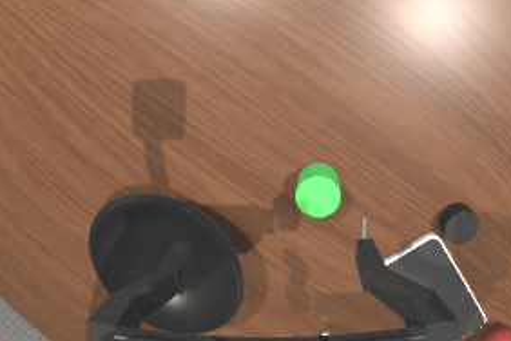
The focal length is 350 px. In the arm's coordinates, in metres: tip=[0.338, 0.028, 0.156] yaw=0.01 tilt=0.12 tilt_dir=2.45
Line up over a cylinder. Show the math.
Cylinder: at (318, 191)
Where the gripper would land: (291, 171)
Offset right in the image ≈ 0.021 m
Offset up in the image ≈ -0.003 m
Image right, in the arm's axes = (cos(yaw), sin(yaw)) = (cos(0.01), sin(0.01)) = (1.000, 0.010)
Image up, in the arm's axes = (-sin(yaw), cos(yaw)) = (-0.010, 1.000)
Move = offset right × image right + offset up × image up = 0.021 × (1.000, 0.010) + (-0.003) × (-0.010, 1.000) = (0.021, -0.003) m
Target = tip + move = (0.338, 0.028) + (0.021, -0.003) = (0.359, 0.025) m
Length of the move = √(0.021² + (-0.003)²) = 0.021 m
Lined up before moving (within 0.02 m)? 0.021 ≥ 0.02, so no
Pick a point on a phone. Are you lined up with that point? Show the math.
Phone: at (441, 276)
Where the gripper would land: (291, 171)
Offset right in the image ≈ 0.138 m
Offset up in the image ≈ -0.104 m
Image right, in the arm's axes = (cos(yaw), sin(yaw)) = (cos(0.01), sin(0.01)) = (1.000, 0.010)
Image up, in the arm's axes = (-sin(yaw), cos(yaw)) = (-0.010, 1.000)
Move = offset right × image right + offset up × image up = 0.138 × (1.000, 0.010) + (-0.104) × (-0.010, 1.000) = (0.139, -0.103) m
Target = tip + move = (0.338, 0.028) + (0.139, -0.103) = (0.477, -0.075) m
Length of the move = √(0.139² + (-0.103)²) = 0.173 m
Lined up (within 0.02 m)? 0.173 ≥ 0.02, so no
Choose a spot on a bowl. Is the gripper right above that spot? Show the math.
Bowl: at (142, 247)
Where the gripper would land: (291, 171)
Offset right in the image ≈ -0.150 m
Offset up in the image ≈ -0.081 m
Image right, in the arm's axes = (cos(yaw), sin(yaw)) = (cos(0.01), sin(0.01)) = (1.000, 0.010)
Image up, in the arm's axes = (-sin(yaw), cos(yaw)) = (-0.010, 1.000)
Move = offset right × image right + offset up × image up = -0.150 × (1.000, 0.010) + (-0.081) × (-0.010, 1.000) = (-0.149, -0.083) m
Target = tip + move = (0.338, 0.028) + (-0.149, -0.083) = (0.189, -0.055) m
Length of the move = √((-0.149)² + (-0.083)²) = 0.171 m
Lined up (within 0.02 m)? 0.171 ≥ 0.02, so no
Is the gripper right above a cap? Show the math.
Cap: at (459, 224)
Where the gripper would land: (291, 171)
Offset right in the image ≈ 0.141 m
Offset up in the image ≈ -0.042 m
Image right, in the arm's axes = (cos(yaw), sin(yaw)) = (cos(0.01), sin(0.01)) = (1.000, 0.010)
Image up, in the arm's axes = (-sin(yaw), cos(yaw)) = (-0.010, 1.000)
Move = offset right × image right + offset up × image up = 0.141 × (1.000, 0.010) + (-0.042) × (-0.010, 1.000) = (0.141, -0.041) m
Target = tip + move = (0.338, 0.028) + (0.141, -0.041) = (0.479, -0.013) m
Length of the move = √(0.141² + (-0.041)²) = 0.147 m
Lined up (within 0.02 m)? 0.147 ≥ 0.02, so no
